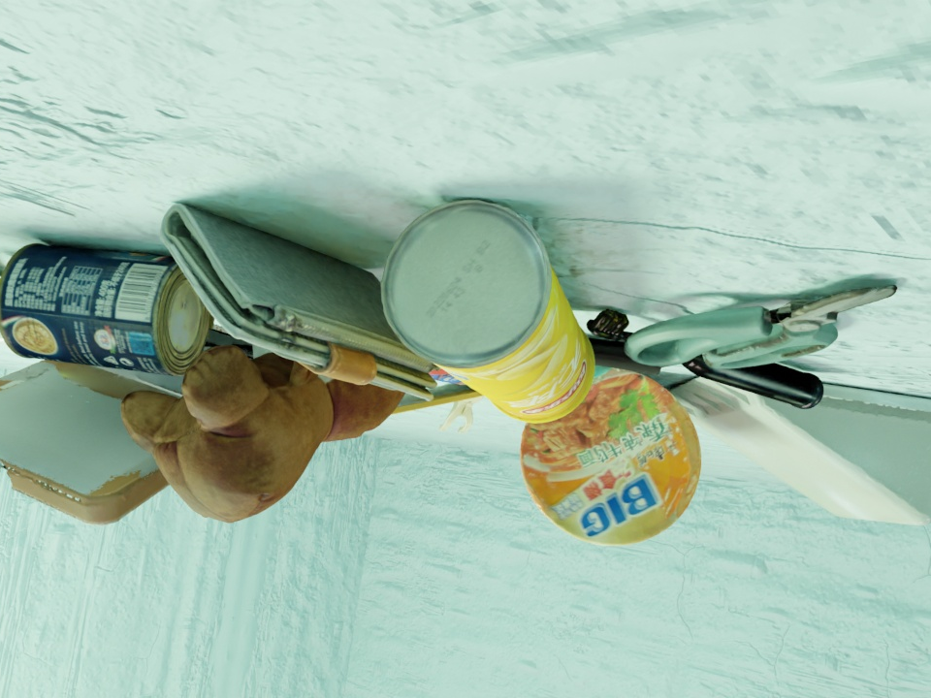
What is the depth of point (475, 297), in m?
0.413
